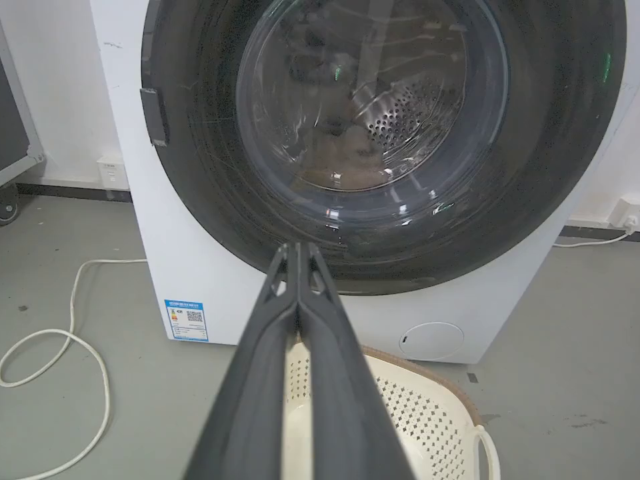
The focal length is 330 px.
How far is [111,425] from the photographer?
518 mm

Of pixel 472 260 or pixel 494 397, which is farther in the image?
pixel 494 397

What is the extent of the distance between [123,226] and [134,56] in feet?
2.511

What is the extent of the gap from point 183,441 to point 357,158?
522mm

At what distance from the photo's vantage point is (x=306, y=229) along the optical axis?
45.6 centimetres

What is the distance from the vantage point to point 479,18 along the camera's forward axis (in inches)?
13.24

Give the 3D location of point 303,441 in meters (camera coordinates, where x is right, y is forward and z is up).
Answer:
(-0.026, 0.512, -0.317)

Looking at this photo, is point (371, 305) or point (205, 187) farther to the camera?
point (371, 305)

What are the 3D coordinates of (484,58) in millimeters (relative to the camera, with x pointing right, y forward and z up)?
(183, 361, 203)

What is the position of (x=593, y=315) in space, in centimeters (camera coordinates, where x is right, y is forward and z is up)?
(69.2, 83.9, -19.2)

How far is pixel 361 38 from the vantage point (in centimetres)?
36.6

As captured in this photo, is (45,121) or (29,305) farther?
(45,121)

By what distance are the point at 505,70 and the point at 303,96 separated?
234 millimetres

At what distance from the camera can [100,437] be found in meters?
0.502

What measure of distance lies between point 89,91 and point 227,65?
2.626 ft

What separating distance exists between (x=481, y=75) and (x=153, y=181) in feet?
1.419

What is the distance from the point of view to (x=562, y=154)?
1.177ft

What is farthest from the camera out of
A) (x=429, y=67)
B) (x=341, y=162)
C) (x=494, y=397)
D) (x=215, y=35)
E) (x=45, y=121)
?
(x=45, y=121)

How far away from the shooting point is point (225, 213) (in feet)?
1.391

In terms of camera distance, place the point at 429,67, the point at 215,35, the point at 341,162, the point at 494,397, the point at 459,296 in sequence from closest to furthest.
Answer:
the point at 215,35, the point at 429,67, the point at 341,162, the point at 459,296, the point at 494,397

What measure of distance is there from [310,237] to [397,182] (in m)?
0.150

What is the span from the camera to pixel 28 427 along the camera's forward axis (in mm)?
500

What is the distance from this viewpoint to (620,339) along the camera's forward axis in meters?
0.780
